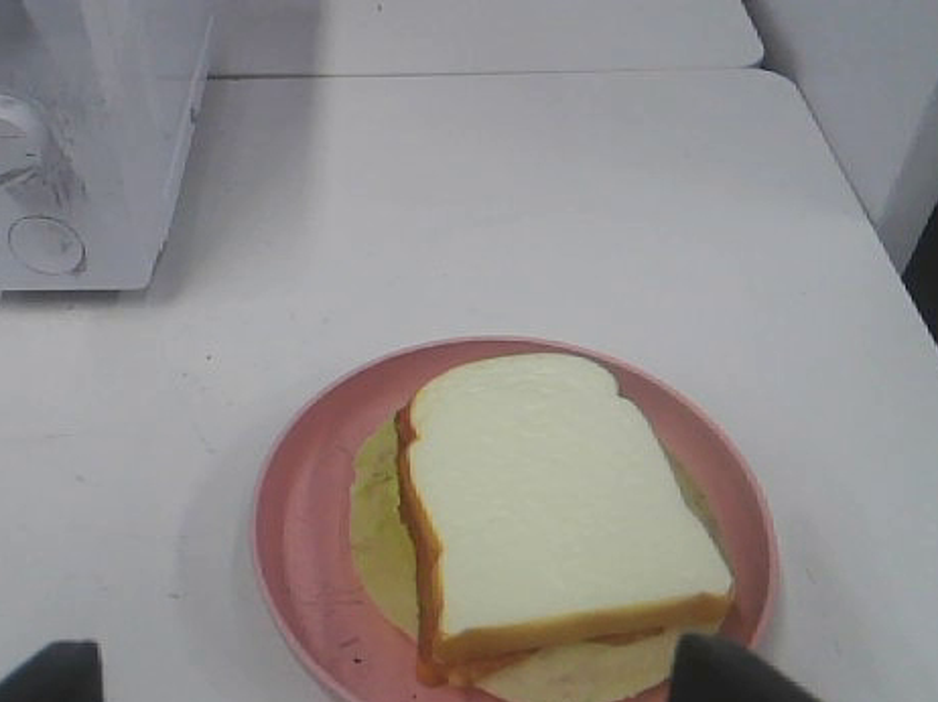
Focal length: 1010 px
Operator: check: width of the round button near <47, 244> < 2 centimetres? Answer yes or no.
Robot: No.
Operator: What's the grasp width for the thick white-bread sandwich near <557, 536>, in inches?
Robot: 4.0 inches.
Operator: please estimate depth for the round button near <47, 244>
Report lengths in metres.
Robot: 0.507 metres.
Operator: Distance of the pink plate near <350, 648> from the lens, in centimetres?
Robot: 38.9 centimetres.
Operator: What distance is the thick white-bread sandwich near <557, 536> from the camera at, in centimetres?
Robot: 36.8 centimetres.
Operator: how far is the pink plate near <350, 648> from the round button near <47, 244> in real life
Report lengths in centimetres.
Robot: 26.3 centimetres.
